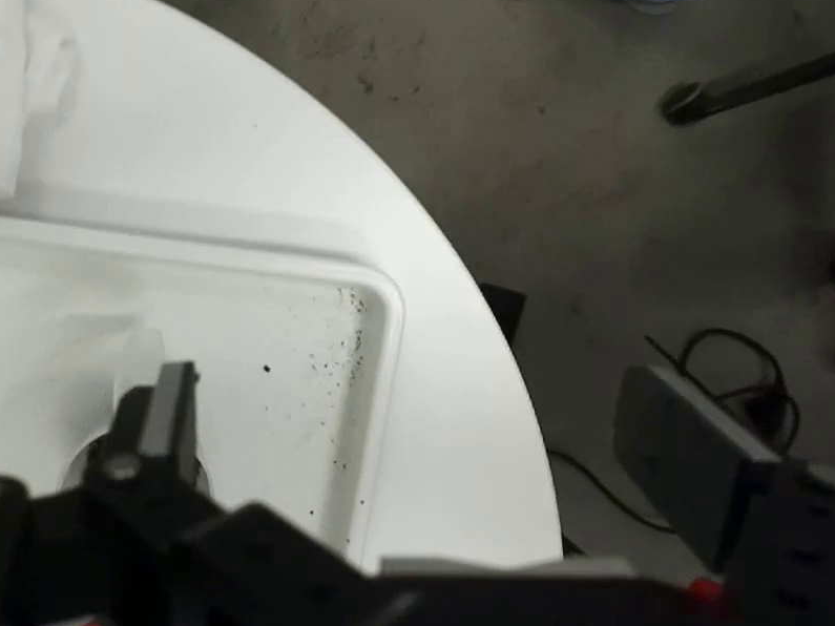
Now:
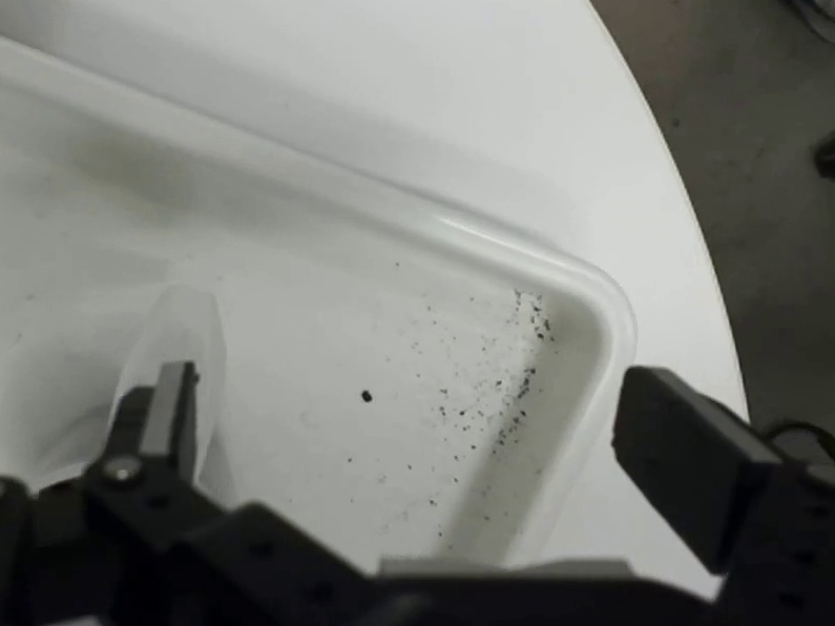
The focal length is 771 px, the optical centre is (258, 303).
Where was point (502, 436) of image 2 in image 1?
[353, 374]
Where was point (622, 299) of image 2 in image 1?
[391, 280]
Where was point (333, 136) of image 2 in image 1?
[211, 225]
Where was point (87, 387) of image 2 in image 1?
[104, 400]
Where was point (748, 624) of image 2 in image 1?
on the gripper
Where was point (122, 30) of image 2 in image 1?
[79, 196]
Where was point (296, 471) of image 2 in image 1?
[237, 422]
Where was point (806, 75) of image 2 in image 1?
[636, 47]
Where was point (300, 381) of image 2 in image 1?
[227, 369]
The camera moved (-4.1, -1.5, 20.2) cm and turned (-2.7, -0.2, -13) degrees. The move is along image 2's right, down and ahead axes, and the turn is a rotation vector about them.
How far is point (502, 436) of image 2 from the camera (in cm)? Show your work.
In image 1: (353, 374)
Lens distortion: small
Corrected for the turn = (353, 374) rotated by (2.7, 0.2, 13) degrees = (341, 358)
Disparity in x = 341 − 502 = -161 px
Pixels from centre = 341 − 258 = 83 px
Depth = (focal length × move right − pixels from centre × move ahead) / disparity = (771 × (-4.1) − 83 × 20.2) / (-161) = (-3161.1 − 1676.6) / (-161) = -4837.7 / (-161) = 30.0 cm
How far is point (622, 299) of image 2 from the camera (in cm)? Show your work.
In image 1: (391, 280)
Lens distortion: small
Corrected for the turn = (391, 280) rotated by (2.7, 0.2, 13) degrees = (400, 275)
Disparity in x = 400 − 622 = -222 px
Pixels from centre = 400 − 258 = 142 px
Depth = (focal length × move right − pixels from centre × move ahead) / disparity = (771 × (-4.1) − 142 × 20.2) / (-222) = (-3161.1 − 2868.4) / (-222) = -6029.5 / (-222) = 27.2 cm
